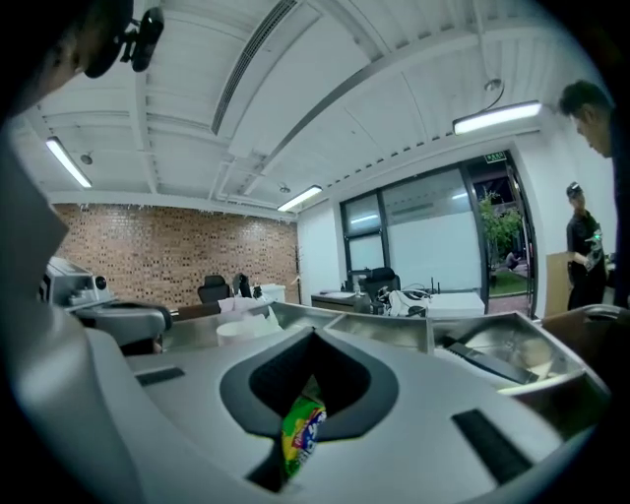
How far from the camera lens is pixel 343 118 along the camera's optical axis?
1487 mm

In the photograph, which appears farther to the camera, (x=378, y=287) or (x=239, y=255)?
(x=239, y=255)

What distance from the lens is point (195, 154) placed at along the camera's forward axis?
1.65m

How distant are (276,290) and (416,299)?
280.0cm

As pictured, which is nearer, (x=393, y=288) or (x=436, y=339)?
(x=436, y=339)

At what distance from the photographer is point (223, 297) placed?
209.2 centimetres

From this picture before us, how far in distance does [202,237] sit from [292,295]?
2741 millimetres

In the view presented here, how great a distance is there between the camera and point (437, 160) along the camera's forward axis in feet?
6.16

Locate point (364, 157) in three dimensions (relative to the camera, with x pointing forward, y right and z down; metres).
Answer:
(2.310, 0.899, -1.641)

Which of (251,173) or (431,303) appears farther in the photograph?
(251,173)

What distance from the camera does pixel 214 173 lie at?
87.41 inches

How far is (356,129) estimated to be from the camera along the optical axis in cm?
166.7

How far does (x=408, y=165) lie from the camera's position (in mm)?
2213

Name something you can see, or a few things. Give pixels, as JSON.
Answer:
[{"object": "packet", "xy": [300, 434]}]

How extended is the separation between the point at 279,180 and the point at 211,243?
1.97m

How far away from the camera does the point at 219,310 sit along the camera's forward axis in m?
0.68

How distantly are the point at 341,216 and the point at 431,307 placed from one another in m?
2.66

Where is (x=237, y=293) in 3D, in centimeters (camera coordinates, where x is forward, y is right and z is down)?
(238.8, -132.7, 75.2)
